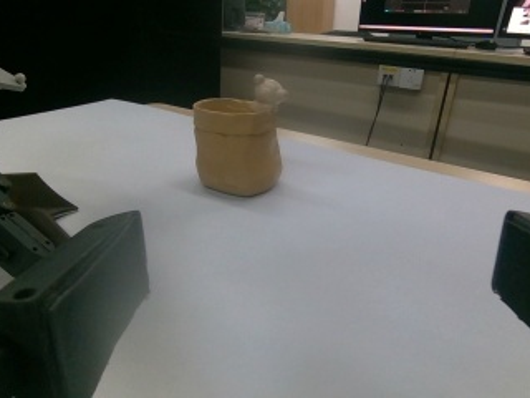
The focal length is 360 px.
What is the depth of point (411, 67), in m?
1.34
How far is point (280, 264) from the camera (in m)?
0.25
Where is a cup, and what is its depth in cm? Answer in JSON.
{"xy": [237, 145], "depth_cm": 31.7}
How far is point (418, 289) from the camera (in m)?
0.23
